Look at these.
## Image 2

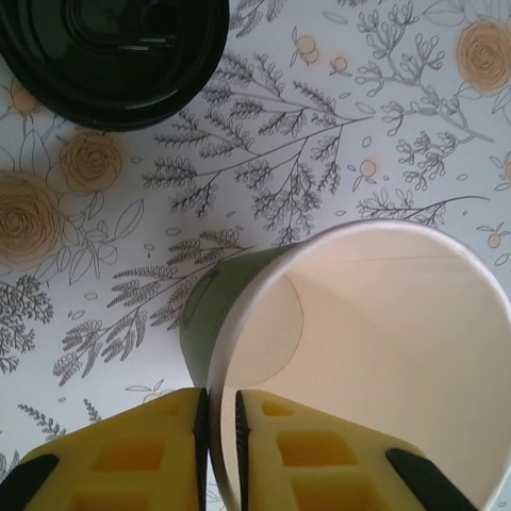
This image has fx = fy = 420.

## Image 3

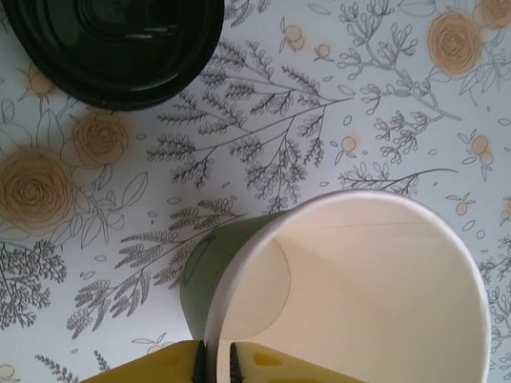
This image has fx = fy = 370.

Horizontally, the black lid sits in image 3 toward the left.
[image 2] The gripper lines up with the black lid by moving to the left.
